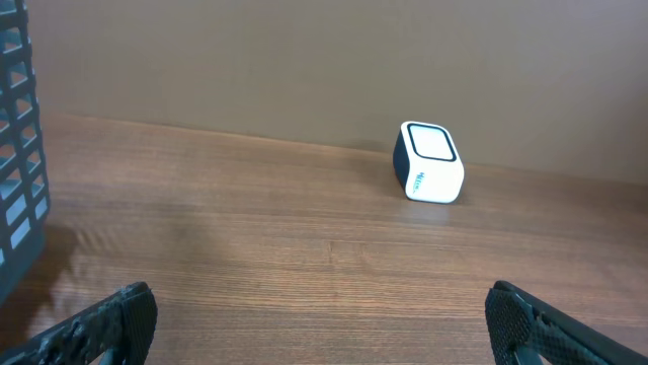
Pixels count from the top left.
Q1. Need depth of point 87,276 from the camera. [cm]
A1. Roughly 29.3 cm.

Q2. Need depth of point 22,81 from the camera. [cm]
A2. Roughly 23.4 cm.

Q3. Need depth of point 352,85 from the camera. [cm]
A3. Roughly 58.5 cm.

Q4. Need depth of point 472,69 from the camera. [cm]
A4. Roughly 58.6 cm.

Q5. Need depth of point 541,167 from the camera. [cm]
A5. Roughly 71.0 cm.

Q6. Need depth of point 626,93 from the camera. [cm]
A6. Roughly 63.1 cm.

